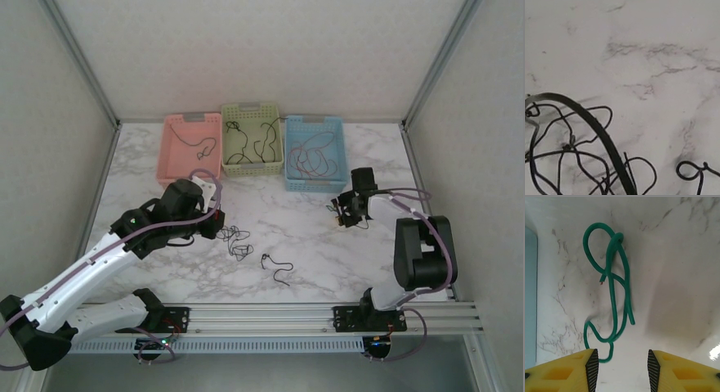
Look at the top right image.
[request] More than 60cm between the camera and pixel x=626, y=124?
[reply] no
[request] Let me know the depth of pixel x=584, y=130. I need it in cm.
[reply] The camera is 30.9cm from pixel x=584, y=130.
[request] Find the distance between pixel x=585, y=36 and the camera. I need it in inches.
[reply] Maybe 12.8in.
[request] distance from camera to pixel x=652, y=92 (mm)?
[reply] About 332mm from the camera.
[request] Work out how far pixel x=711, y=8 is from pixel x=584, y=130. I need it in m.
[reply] approx 0.177m
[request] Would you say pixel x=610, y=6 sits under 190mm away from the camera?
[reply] no
